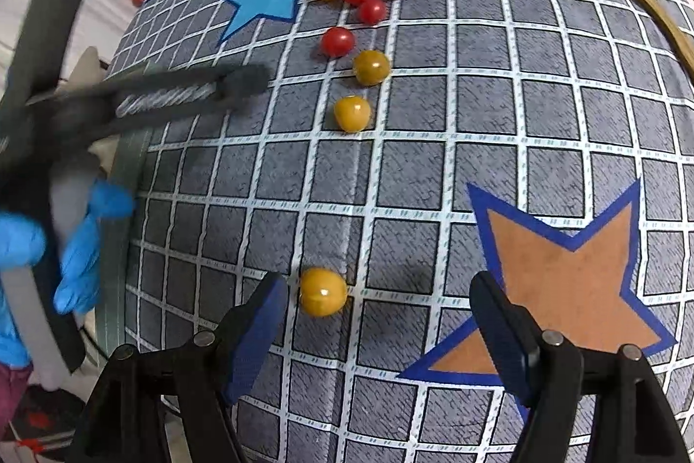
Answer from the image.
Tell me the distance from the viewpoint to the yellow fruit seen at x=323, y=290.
13.9 centimetres

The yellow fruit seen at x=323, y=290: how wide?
2.3 centimetres

